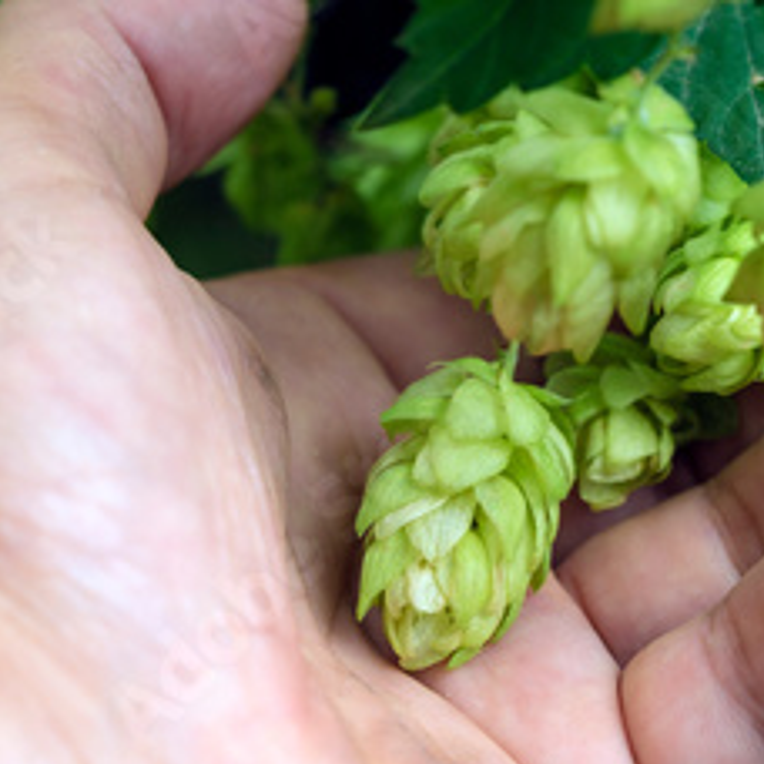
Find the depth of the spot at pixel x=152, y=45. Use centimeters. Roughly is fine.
29 cm
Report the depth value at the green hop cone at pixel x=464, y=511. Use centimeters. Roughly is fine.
27 cm
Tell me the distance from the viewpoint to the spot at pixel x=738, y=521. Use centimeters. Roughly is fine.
31 cm
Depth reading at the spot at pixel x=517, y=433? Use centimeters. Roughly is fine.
27 cm
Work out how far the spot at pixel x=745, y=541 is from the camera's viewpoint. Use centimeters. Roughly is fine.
31 cm
